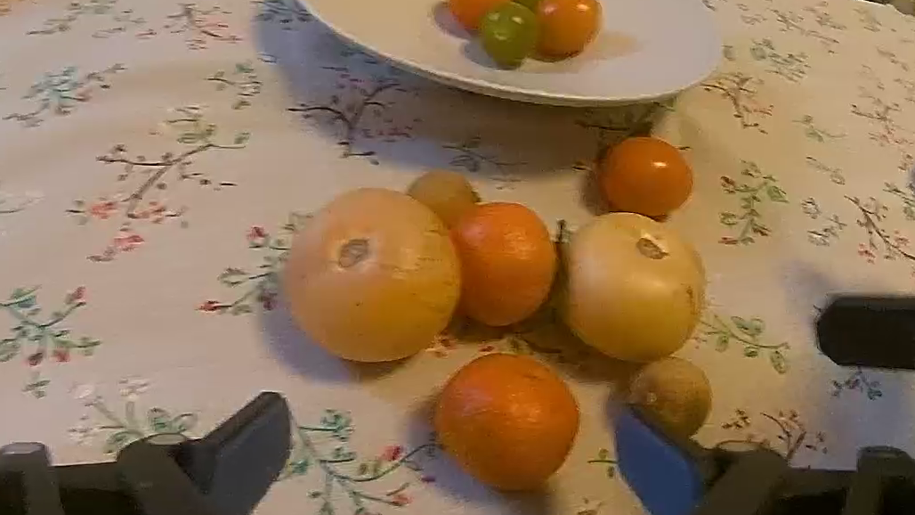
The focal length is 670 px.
### Could you work out the distance between the floral cloth at column 108, row 163 and the large yellow fruit at column 370, row 275?
distance from the floral cloth at column 108, row 163 to the large yellow fruit at column 370, row 275 is roughly 13.4 centimetres

### How broad is the bright orange at column 508, row 420?
The bright orange at column 508, row 420 is roughly 3.7 centimetres across.

### With the gripper opened to 3 centimetres, will the large yellow fruit at column 370, row 275 fit between the fingers? Answer yes or no.
No

### Please compare the bright orange at column 508, row 420 and the floral cloth and say which is nearer to the camera.
For the bright orange at column 508, row 420 versus the floral cloth, closer to the camera is the bright orange.

